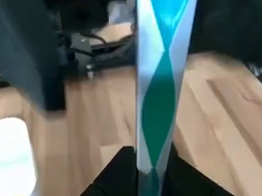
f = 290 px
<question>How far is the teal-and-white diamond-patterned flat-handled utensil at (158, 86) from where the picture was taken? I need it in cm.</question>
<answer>Estimated at 6.6 cm.</answer>
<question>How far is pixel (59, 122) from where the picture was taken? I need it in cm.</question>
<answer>Estimated at 51.4 cm.</answer>
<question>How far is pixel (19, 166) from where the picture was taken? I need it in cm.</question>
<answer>Estimated at 43.3 cm.</answer>
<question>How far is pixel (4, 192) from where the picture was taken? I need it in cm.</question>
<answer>Estimated at 39.9 cm.</answer>
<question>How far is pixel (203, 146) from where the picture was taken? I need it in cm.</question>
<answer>Estimated at 45.1 cm.</answer>
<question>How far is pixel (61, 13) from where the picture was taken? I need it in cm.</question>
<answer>Estimated at 14.0 cm.</answer>
